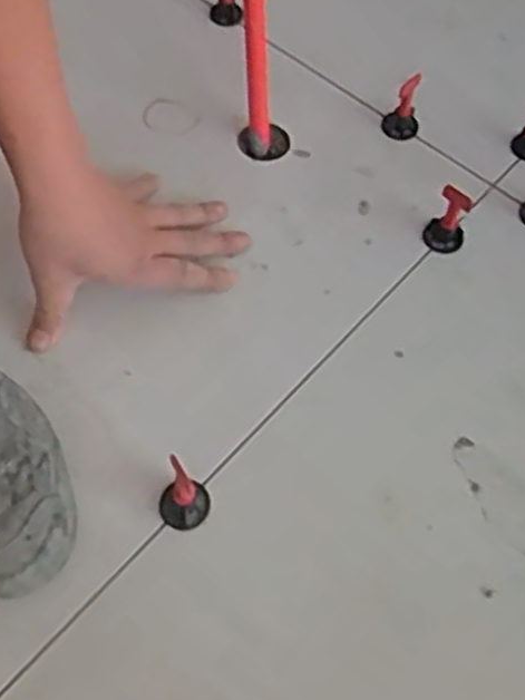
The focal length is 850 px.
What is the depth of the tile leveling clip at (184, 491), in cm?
50.5
